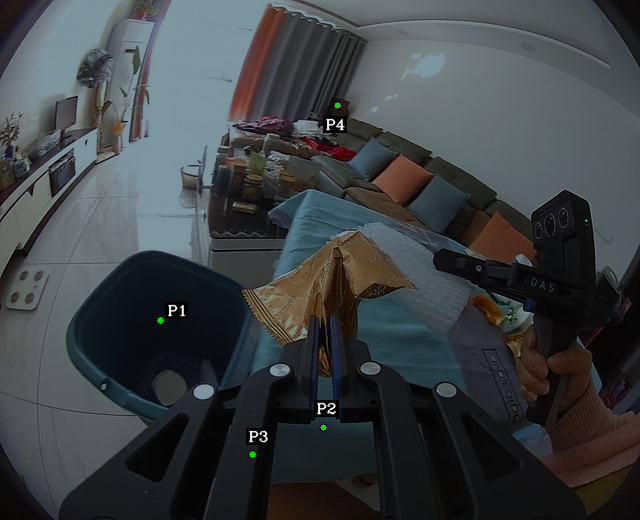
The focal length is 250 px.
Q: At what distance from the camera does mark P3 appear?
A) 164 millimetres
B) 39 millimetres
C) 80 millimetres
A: B) 39 millimetres
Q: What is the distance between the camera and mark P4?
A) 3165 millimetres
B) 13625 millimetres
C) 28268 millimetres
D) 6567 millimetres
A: A) 3165 millimetres
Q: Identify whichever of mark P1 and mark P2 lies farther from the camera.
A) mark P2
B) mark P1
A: B) mark P1
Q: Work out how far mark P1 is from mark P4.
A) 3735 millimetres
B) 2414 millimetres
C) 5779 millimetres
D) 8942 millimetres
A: A) 3735 millimetres
